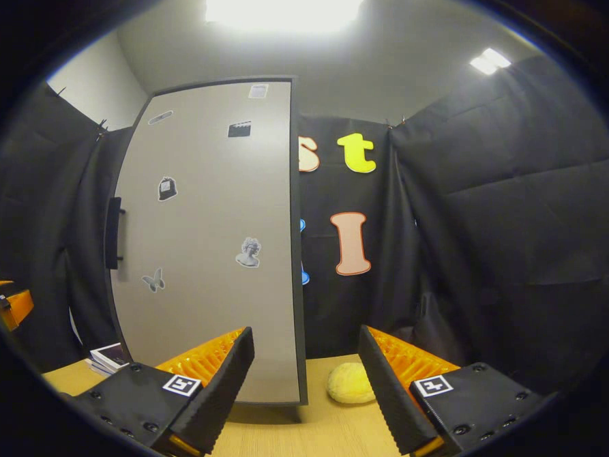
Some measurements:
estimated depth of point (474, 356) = 16 in
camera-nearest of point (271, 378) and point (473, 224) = point (271, 378)
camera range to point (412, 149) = 27 in
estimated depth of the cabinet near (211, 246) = 13 in
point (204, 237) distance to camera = 13 in
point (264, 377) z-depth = 12 in
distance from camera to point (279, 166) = 14 in
